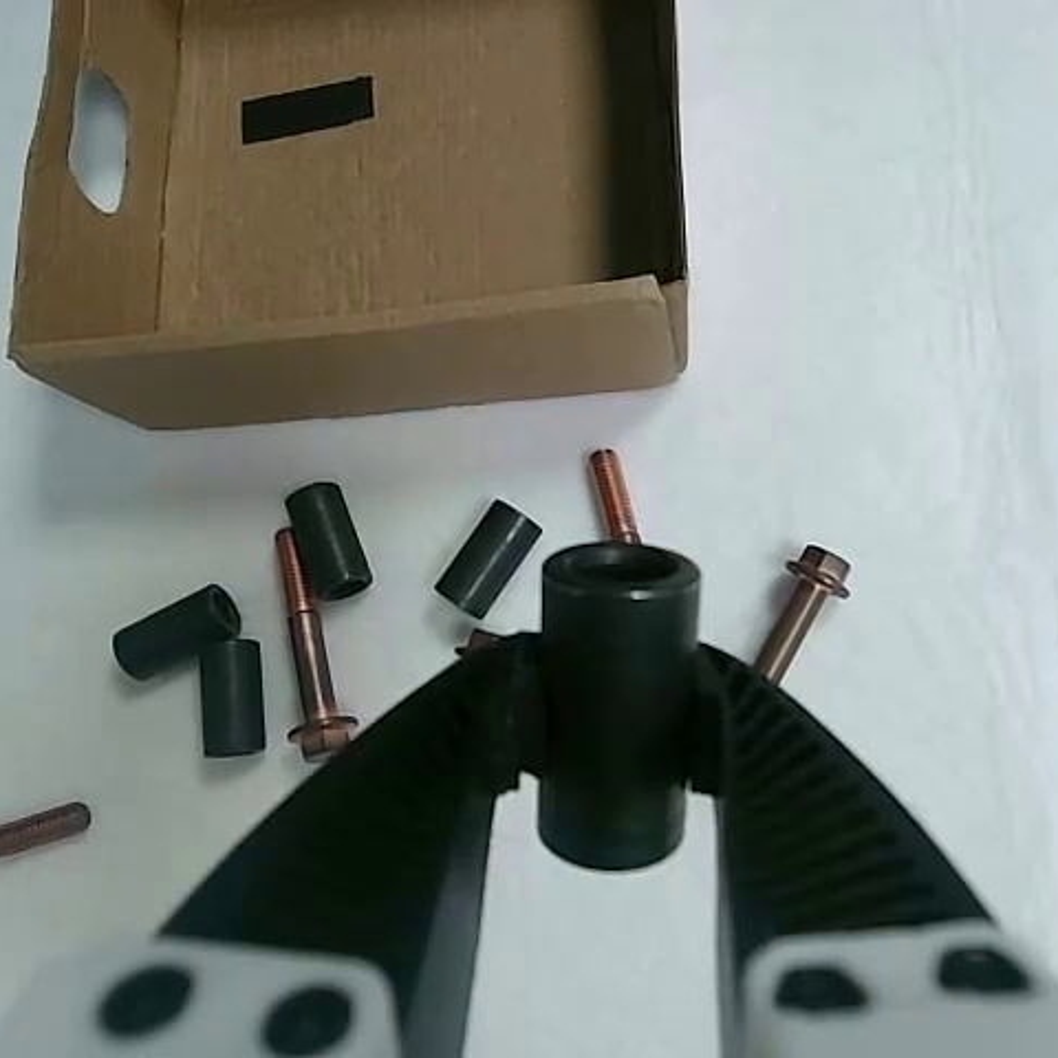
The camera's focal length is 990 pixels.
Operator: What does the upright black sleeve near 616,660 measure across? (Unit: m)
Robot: Close to 0.02 m.
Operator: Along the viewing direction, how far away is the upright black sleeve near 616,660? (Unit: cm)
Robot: I'd estimate 13 cm.
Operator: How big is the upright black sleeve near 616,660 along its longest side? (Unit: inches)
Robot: It's about 2 in long.
